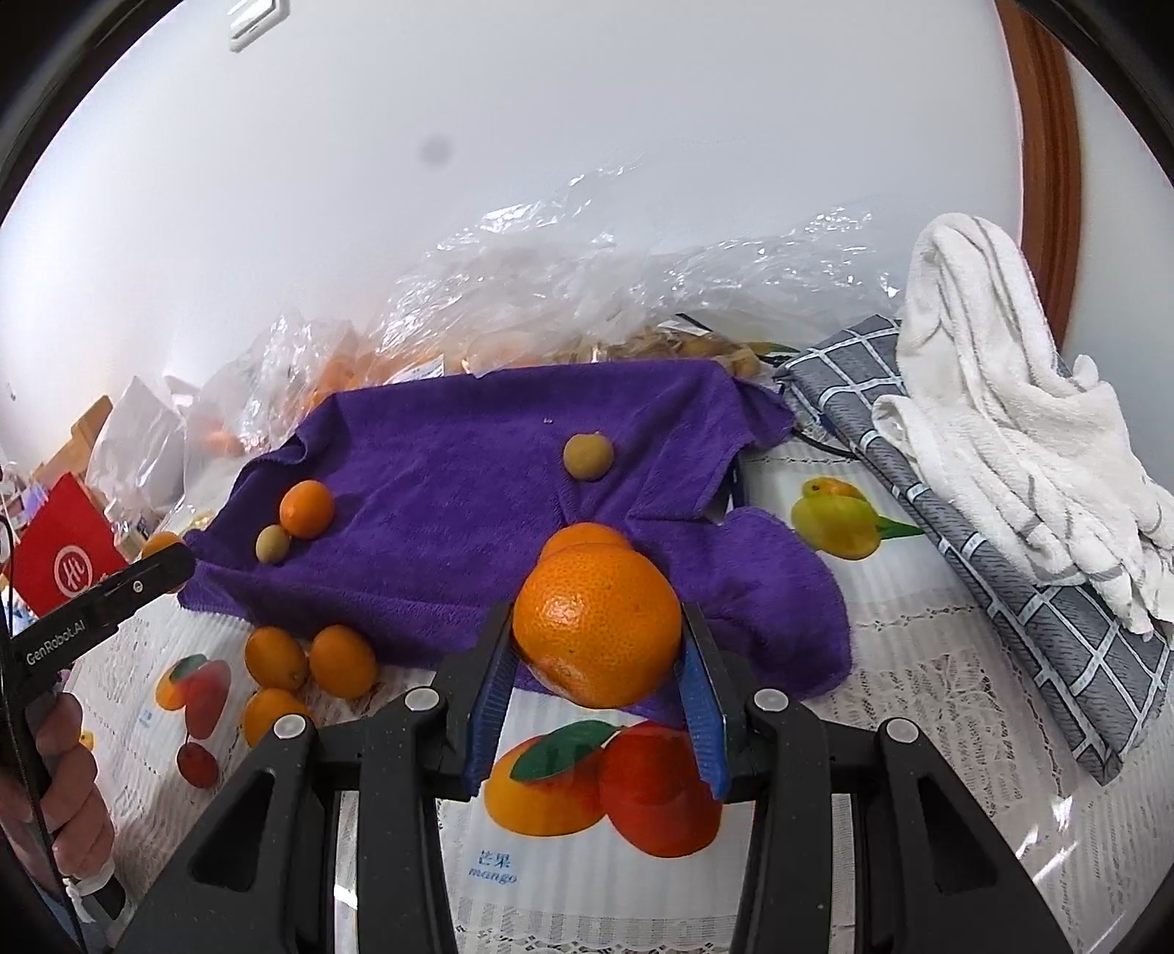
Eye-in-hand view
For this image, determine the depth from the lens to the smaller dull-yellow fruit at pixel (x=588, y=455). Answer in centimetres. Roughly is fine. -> about 24 centimetres
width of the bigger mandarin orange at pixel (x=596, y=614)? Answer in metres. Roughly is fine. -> about 0.04 metres
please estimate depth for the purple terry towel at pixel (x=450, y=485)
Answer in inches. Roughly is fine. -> about 11 inches
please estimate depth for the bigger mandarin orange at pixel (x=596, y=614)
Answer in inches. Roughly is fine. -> about 4 inches
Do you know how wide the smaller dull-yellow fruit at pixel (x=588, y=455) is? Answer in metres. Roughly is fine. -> about 0.03 metres
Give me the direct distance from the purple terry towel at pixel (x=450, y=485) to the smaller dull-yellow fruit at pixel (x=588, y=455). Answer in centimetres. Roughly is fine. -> about 9 centimetres
